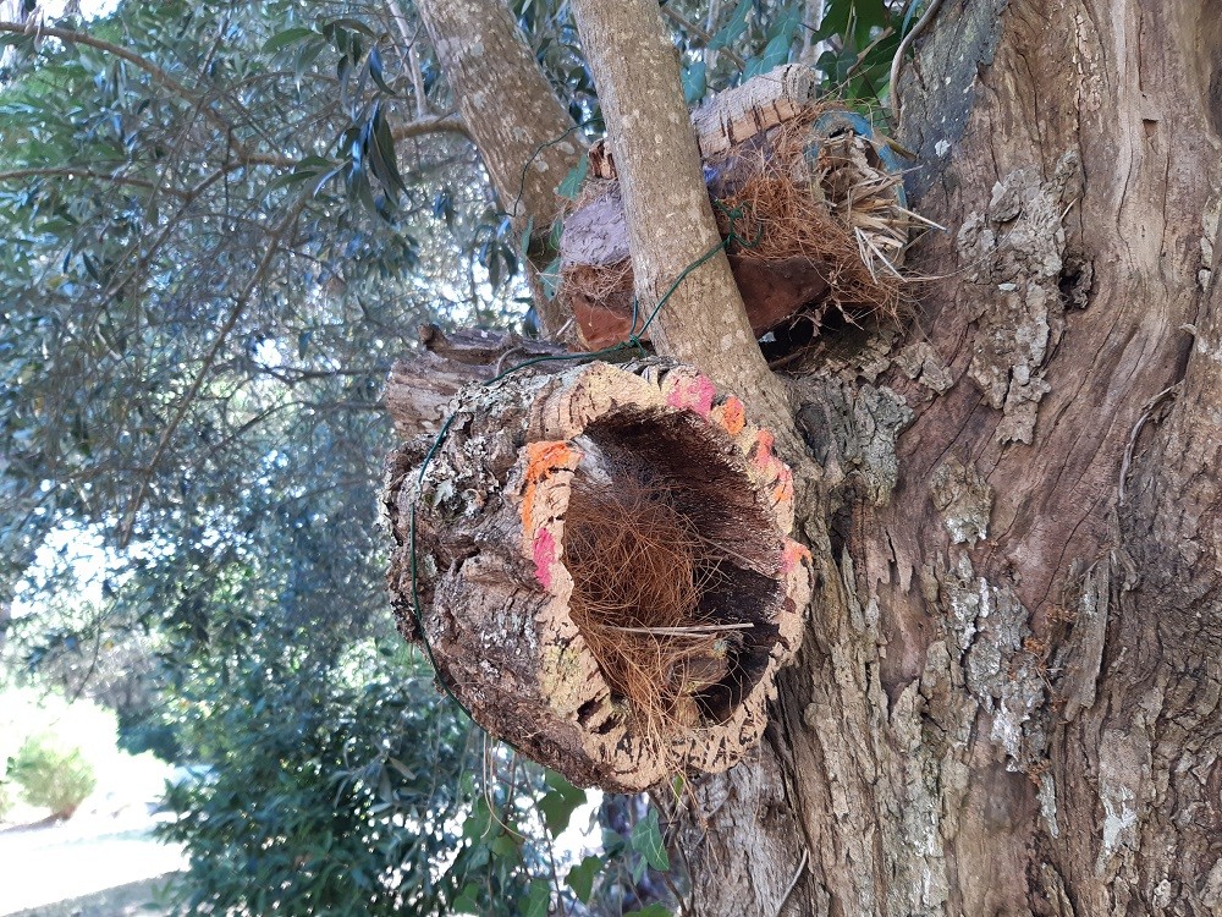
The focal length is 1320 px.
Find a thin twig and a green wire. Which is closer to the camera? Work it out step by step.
Thin twig: at (207, 366), depth ≈ 132.9 cm
Green wire: at (555, 358), depth ≈ 70.7 cm
Comparison: 70.7 < 132.9
Closer to the camera: green wire
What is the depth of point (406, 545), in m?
0.675
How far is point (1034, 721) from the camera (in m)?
0.725
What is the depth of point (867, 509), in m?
0.775
